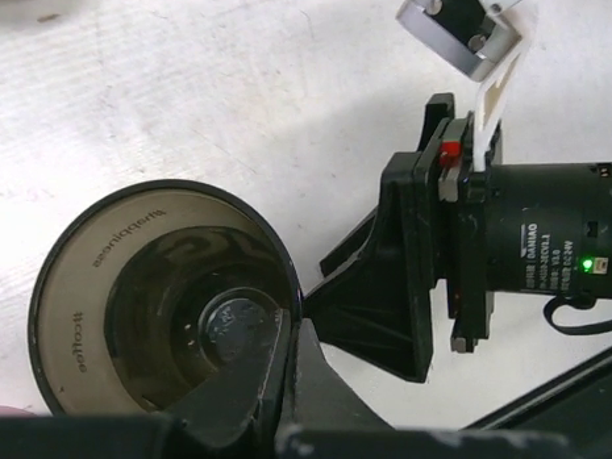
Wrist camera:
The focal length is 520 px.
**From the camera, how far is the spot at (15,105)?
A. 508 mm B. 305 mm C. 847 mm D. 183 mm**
B

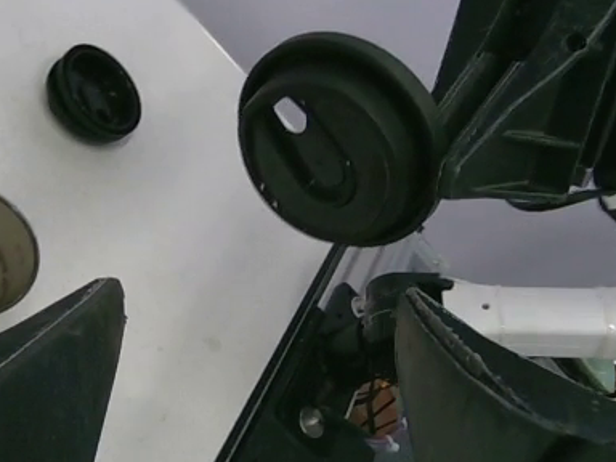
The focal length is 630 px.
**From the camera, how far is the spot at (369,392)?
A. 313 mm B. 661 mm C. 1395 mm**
B

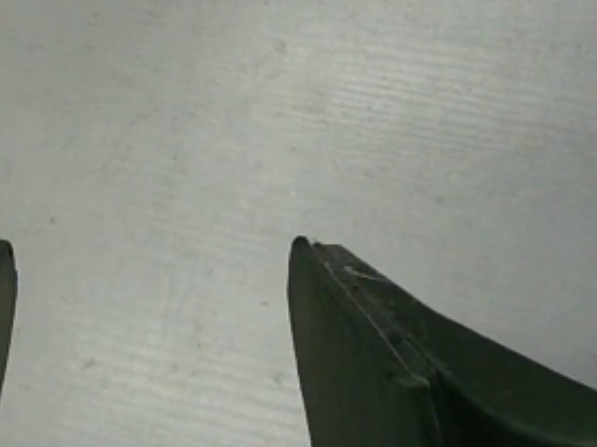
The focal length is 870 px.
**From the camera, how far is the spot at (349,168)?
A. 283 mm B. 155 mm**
A

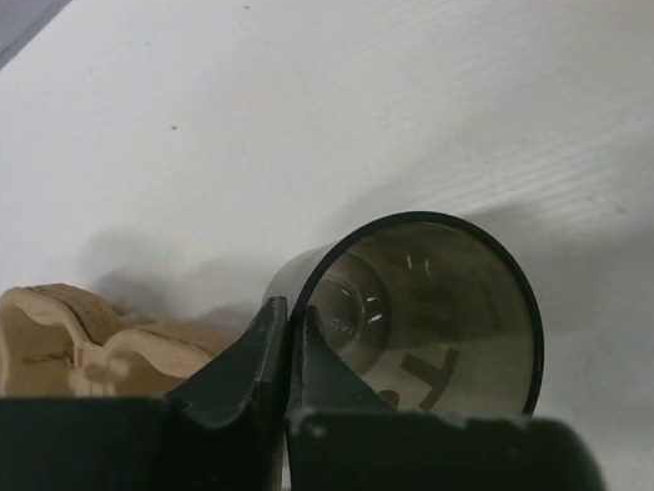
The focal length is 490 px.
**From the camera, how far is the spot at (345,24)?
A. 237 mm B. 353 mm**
A

